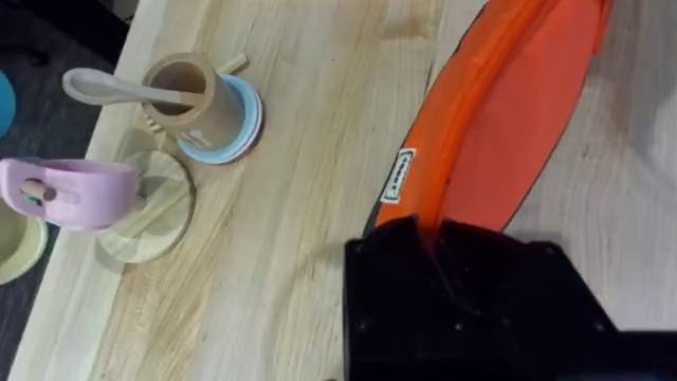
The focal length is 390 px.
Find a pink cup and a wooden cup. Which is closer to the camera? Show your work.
Pink cup: at (92, 184), depth ≈ 22.9 cm
Wooden cup: at (205, 125), depth ≈ 28.6 cm
Depths: 22.9 < 28.6
Answer: pink cup
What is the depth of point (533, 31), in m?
0.212
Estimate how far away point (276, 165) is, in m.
0.322
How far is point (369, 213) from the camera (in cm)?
29.2
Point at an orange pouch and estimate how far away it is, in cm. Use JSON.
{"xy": [499, 105], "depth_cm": 21.3}
